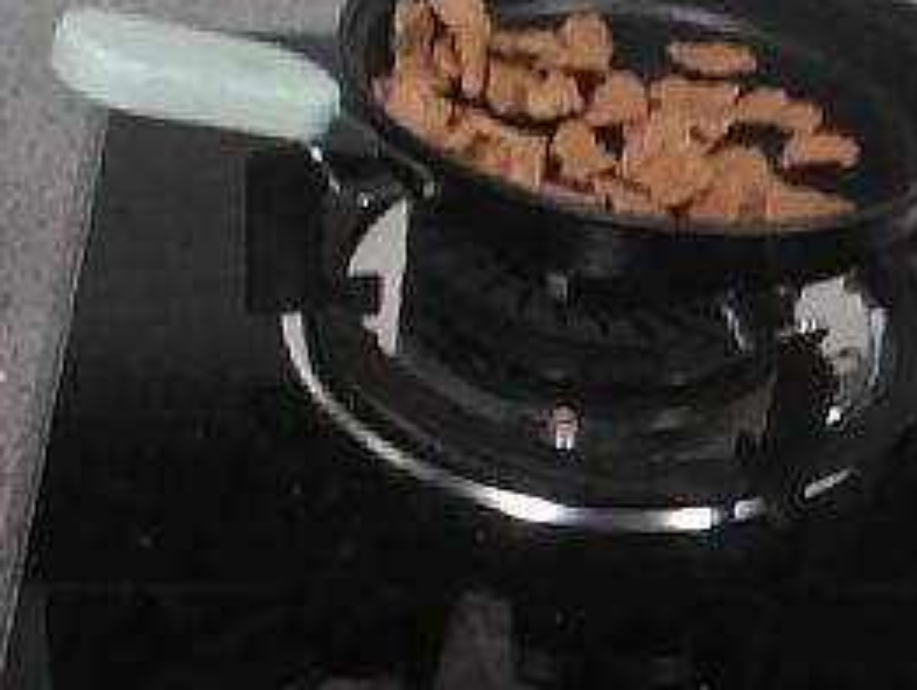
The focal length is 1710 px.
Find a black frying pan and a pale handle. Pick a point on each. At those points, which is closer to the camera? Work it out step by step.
Black frying pan: pixel (673, 113), depth ~ 43.5 cm
Pale handle: pixel (187, 68), depth ~ 35.6 cm
Compare the depths: 35.6 < 43.5
Answer: pale handle
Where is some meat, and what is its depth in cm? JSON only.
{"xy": [600, 106], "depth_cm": 44.5}
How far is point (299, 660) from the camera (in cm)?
38.4
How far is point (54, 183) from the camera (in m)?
0.533
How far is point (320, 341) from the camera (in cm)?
45.1
